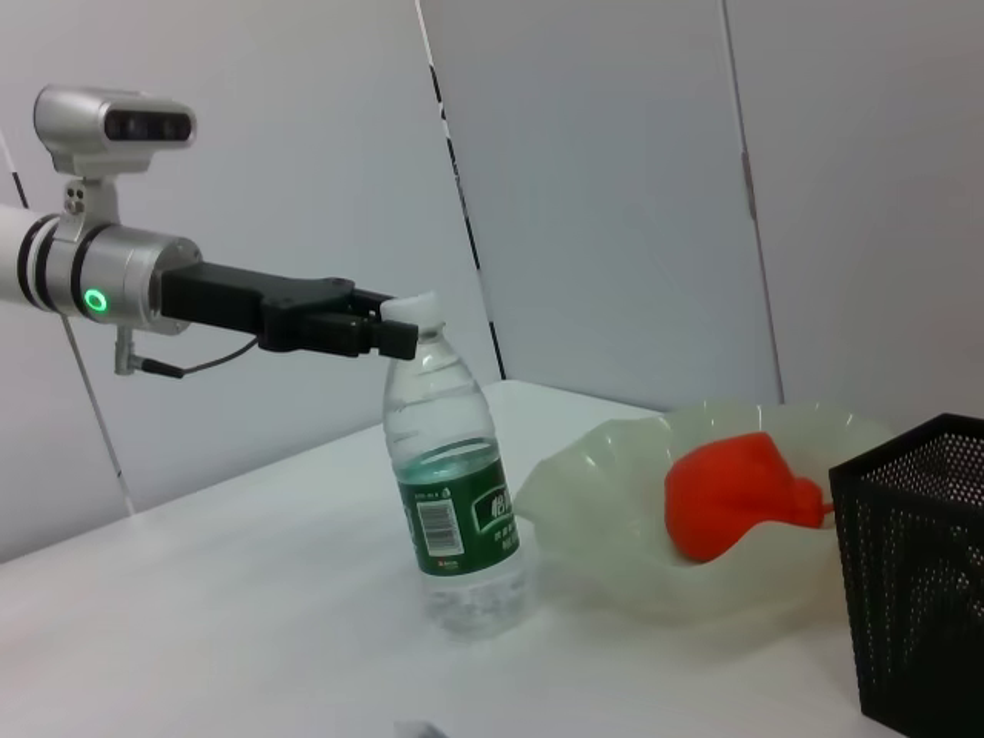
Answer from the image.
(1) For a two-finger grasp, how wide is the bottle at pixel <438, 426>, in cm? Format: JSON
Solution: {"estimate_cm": 5.6}
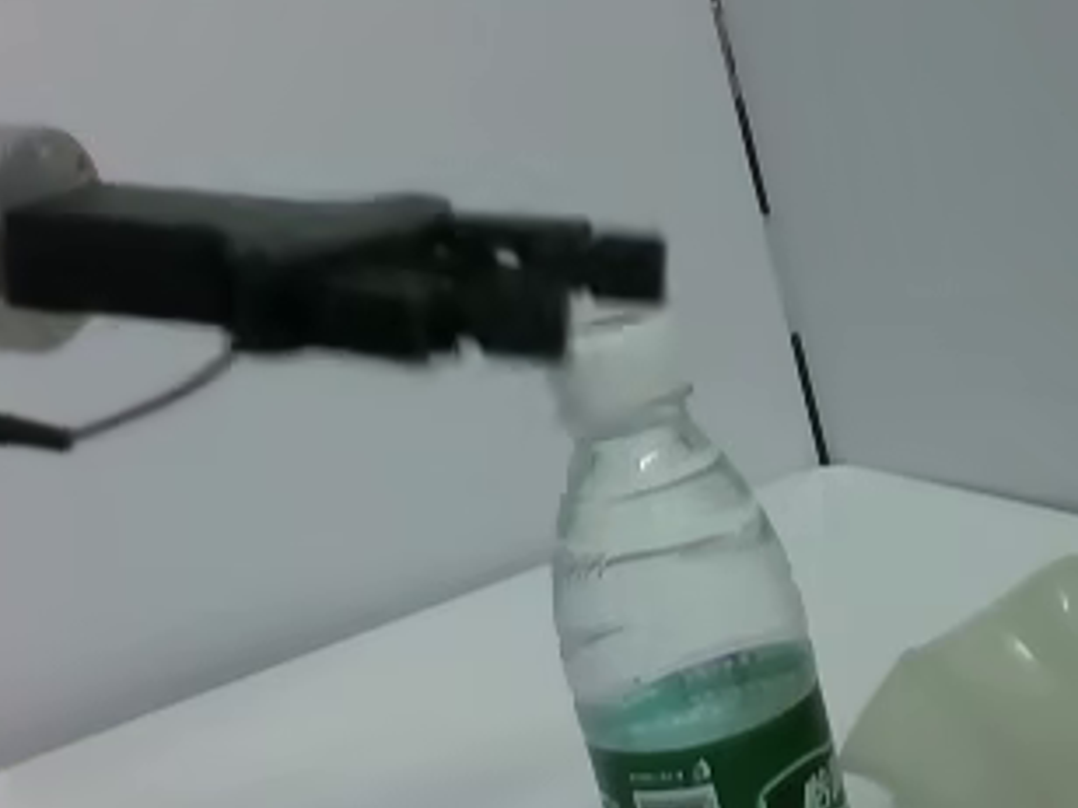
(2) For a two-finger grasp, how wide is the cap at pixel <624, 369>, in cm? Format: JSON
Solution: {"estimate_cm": 2.9}
